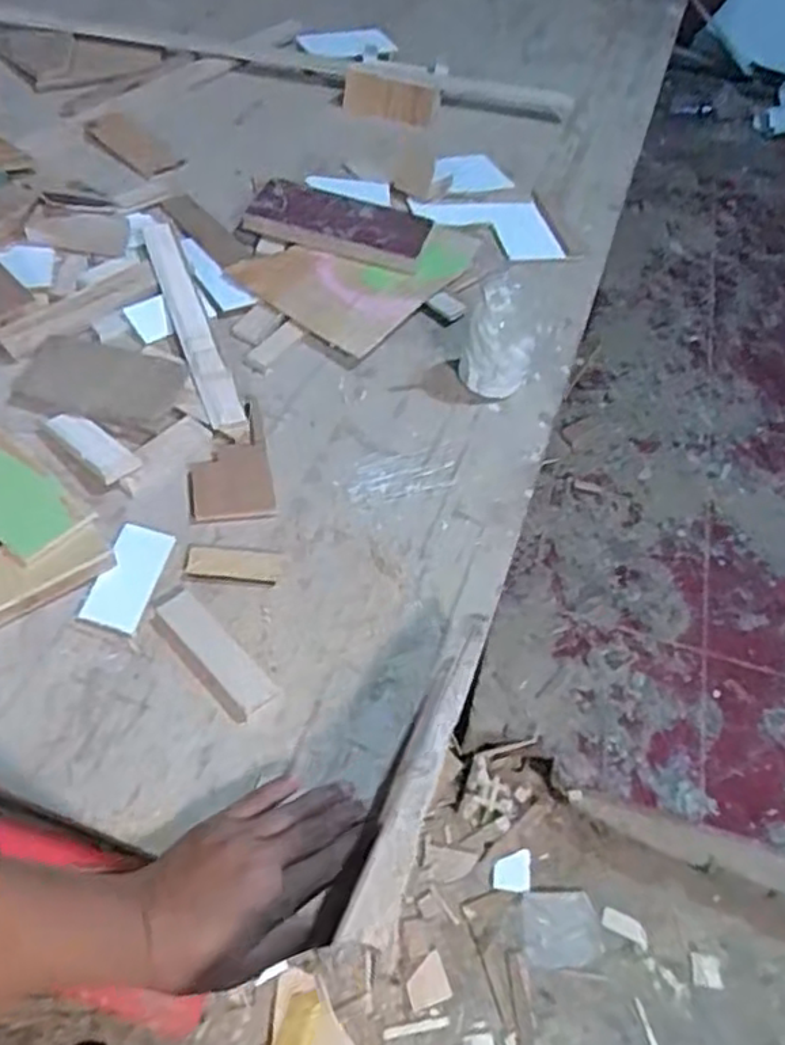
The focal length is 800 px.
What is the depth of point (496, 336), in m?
0.74
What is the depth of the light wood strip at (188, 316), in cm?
77.6
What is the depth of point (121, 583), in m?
0.60
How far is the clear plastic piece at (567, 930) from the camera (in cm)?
116.2
